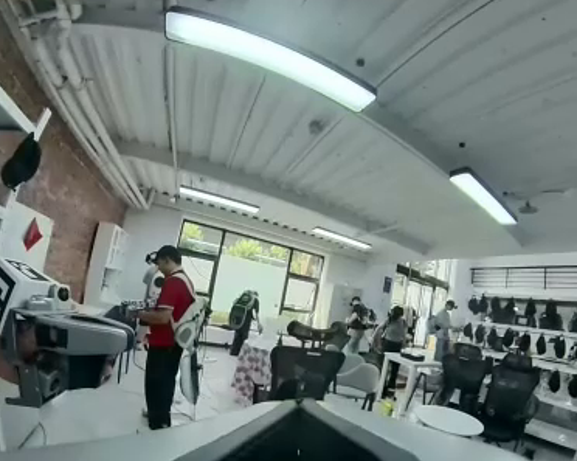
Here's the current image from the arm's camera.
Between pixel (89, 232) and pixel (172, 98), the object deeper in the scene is pixel (89, 232).
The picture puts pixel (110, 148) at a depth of 2.2 m.
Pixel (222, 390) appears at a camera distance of 2.4 m.
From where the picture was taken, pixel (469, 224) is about 3.0 m away.
